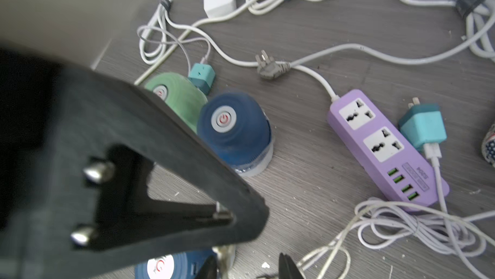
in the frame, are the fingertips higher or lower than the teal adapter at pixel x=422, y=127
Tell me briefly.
The fingertips are lower in the frame.
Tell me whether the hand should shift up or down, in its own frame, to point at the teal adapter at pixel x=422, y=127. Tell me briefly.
Go up.
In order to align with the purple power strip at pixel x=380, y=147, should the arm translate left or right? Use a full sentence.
Relative to the end effector, the purple power strip at pixel x=380, y=147 falls on the right.
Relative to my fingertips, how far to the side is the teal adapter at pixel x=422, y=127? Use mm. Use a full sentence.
The sideways correction needed to align the end effector with the teal adapter at pixel x=422, y=127 is 199 millimeters to the right.
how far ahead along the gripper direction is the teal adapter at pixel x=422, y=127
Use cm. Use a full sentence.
Along where the gripper points, the separation between its tips and the teal adapter at pixel x=422, y=127 is 14.4 centimeters.
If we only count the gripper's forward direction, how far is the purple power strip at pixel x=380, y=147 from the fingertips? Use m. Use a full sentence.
The approach depth from the fingertips to the purple power strip at pixel x=380, y=147 is about 0.150 meters.
